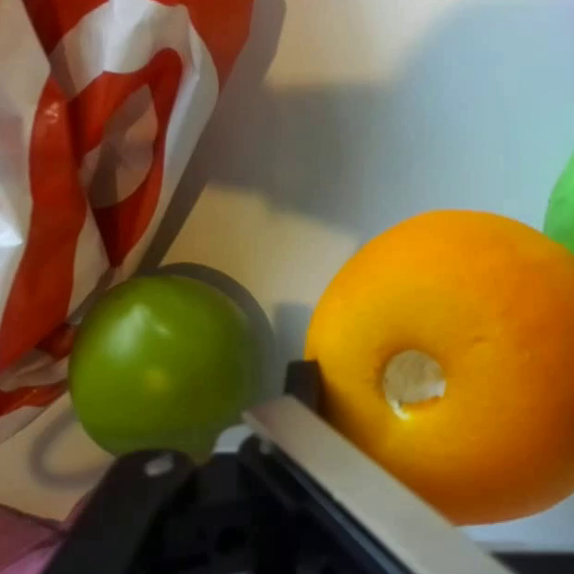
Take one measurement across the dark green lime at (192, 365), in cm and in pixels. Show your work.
Actual size ~ 6.2 cm
Opposite edges: (69, 362), (259, 368)
Apparent size = sqrt((259 - 69)**2 + (368 - 362)**2) = 190 px
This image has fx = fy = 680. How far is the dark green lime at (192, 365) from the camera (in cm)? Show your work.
Depth = focal length * actual size / apparent size = 680 * 6.2 / 190 = 22.2 cm
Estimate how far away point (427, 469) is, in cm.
13.6
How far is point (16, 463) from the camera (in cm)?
31.3
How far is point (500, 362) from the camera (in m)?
0.131
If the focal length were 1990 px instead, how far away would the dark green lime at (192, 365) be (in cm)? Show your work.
Depth = focal length * actual size / apparent size = 1990 * 6.2 / 190 = 64.9 cm
